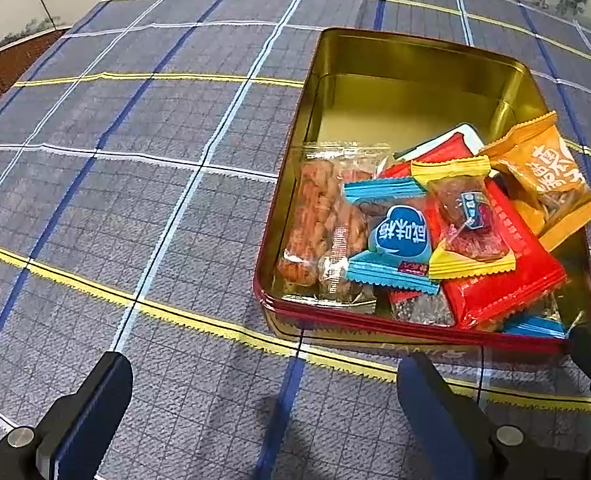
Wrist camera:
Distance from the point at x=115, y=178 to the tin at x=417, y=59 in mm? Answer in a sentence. My estimate is 261 mm.
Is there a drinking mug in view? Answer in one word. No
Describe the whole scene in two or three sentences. An open gold-coloured container with a red rim holds a mix of small wrapped snacks in blue, yellow, red, orange and clear packets. It sits on a grey checked cloth crossed by blue, yellow and white lines. Two dark gripper fingers reach in from the bottom of the view.
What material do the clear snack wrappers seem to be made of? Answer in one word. Plastic
